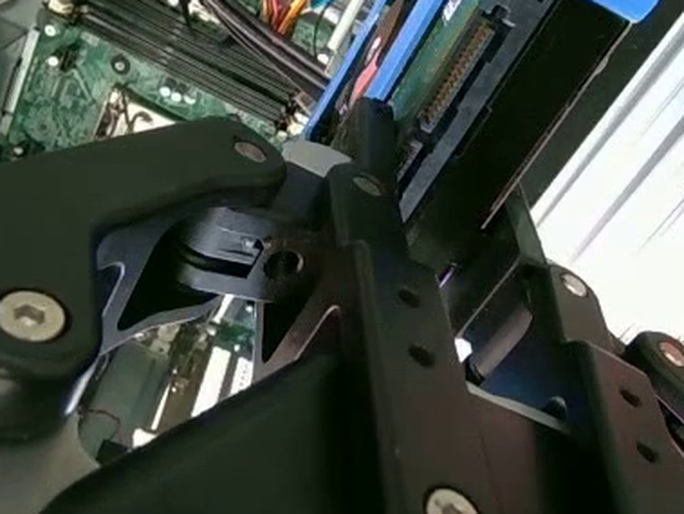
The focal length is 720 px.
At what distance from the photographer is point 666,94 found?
0.438 meters

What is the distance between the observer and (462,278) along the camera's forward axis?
0.459ft

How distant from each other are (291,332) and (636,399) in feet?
0.162

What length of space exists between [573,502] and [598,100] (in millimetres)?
214

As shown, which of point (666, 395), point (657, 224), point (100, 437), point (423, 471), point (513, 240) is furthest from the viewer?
point (657, 224)

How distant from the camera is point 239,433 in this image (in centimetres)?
7.2

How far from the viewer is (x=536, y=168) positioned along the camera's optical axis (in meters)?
0.281

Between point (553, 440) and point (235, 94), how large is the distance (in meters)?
0.379

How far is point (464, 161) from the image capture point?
0.131m

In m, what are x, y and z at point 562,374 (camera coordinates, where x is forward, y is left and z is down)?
(0.102, -0.032, 0.017)

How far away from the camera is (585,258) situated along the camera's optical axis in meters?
0.508

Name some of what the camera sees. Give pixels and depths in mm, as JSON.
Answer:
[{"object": "disk", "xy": [495, 24], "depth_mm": 123}]

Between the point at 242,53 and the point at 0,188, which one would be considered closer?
the point at 0,188

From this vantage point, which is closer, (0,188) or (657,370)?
(0,188)

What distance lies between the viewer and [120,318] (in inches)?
3.92

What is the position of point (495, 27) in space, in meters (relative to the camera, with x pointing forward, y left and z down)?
(0.123, -0.027, -0.041)

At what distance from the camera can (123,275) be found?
94 mm

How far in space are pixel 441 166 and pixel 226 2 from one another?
0.837ft
